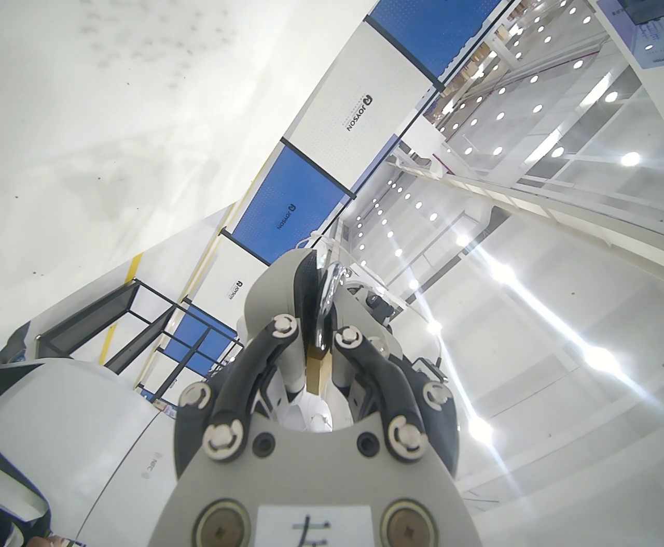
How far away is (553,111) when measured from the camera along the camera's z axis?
633.0 cm

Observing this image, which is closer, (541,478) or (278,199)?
(278,199)

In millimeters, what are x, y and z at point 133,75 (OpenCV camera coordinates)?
(-129, -136, 156)

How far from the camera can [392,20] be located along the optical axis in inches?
89.54

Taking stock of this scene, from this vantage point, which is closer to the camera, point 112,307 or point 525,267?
point 112,307

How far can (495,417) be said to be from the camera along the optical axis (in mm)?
6650

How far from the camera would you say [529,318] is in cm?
664.4

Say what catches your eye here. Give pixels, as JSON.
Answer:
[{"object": "lock", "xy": [318, 370]}]

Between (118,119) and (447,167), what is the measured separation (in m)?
10.227

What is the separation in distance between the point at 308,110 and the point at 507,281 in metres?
7.552

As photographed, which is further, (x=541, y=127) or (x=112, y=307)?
(x=541, y=127)

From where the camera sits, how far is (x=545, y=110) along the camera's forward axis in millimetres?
6555

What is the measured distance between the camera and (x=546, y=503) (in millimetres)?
5349

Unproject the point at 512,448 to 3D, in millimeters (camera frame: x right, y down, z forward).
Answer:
(5072, 4667, 6210)

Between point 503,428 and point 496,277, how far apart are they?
4302mm

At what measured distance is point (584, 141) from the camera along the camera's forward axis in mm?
5540

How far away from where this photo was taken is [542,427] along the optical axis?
19.253 feet

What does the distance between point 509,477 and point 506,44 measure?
13.435 meters
